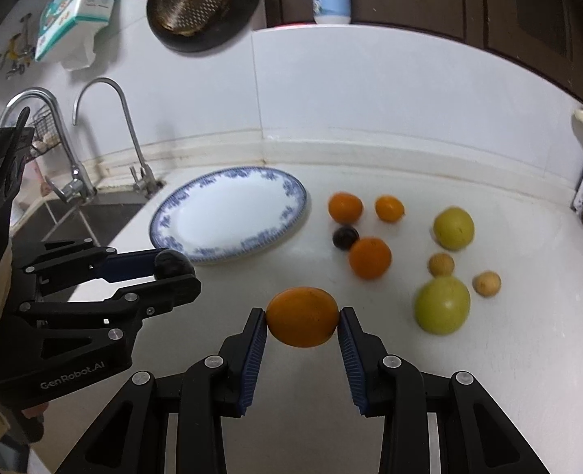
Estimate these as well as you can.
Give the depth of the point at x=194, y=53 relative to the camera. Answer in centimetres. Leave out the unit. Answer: 32.6
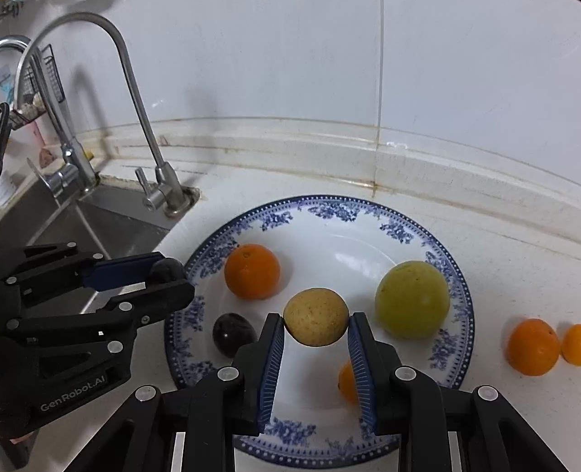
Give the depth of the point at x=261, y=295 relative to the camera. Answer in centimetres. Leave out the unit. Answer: 18.6
